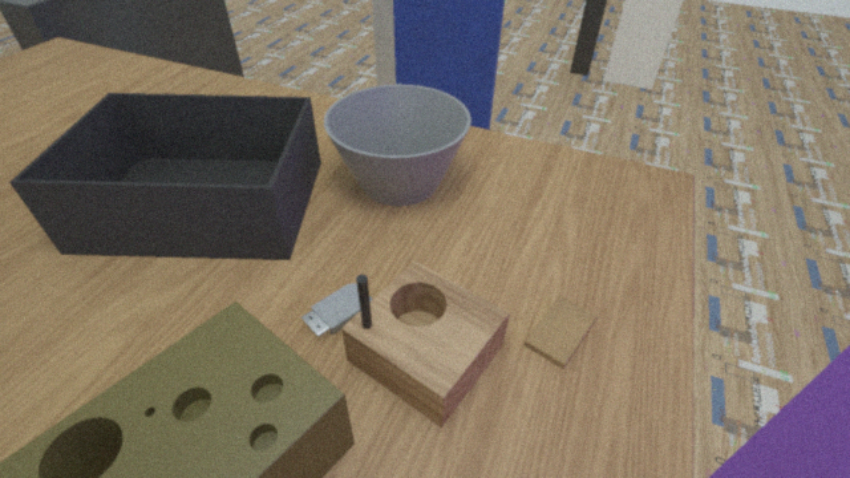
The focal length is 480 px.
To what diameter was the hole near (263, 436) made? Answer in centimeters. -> 1.4cm
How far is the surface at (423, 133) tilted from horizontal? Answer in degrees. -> 68 deg
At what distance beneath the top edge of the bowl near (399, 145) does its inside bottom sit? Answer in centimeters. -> 7.2cm
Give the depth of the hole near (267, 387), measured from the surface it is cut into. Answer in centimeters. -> 1.0cm
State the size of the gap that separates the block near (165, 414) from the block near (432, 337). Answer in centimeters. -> 3.9cm
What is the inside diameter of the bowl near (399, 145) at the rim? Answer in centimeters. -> 13.2cm
